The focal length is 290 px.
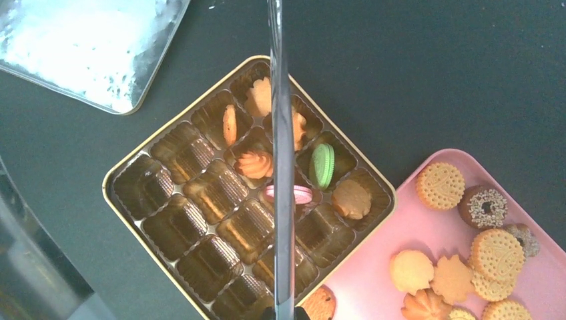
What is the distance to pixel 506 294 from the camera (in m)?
0.27

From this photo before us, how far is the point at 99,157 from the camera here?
284 mm

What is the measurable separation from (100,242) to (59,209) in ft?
0.17

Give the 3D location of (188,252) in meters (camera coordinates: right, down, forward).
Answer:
(-0.075, 0.075, 0.236)

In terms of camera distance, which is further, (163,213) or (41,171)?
(41,171)

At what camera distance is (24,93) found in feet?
0.95

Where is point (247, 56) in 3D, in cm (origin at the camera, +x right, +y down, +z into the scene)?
(-3.4, -11.1, 30.7)

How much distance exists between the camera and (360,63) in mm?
313

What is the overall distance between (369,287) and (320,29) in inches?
10.75

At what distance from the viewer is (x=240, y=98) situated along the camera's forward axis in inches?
10.78

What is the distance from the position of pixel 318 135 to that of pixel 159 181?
0.16 meters

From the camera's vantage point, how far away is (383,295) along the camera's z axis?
0.28 m

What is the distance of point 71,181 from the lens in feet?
0.92

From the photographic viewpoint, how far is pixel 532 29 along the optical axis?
331 millimetres

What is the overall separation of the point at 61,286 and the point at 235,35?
300 mm

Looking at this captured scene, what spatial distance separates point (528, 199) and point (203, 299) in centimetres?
33.8

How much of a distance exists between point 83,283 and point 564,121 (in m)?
0.53

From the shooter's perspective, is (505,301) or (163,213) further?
(505,301)

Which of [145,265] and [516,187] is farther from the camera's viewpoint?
[516,187]

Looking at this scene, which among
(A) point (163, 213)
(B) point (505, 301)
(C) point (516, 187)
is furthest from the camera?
(C) point (516, 187)

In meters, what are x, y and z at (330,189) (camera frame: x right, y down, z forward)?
(0.043, 0.024, 0.246)

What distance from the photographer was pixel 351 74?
31.1cm

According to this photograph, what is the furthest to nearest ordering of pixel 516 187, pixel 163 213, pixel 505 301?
pixel 516 187, pixel 505 301, pixel 163 213
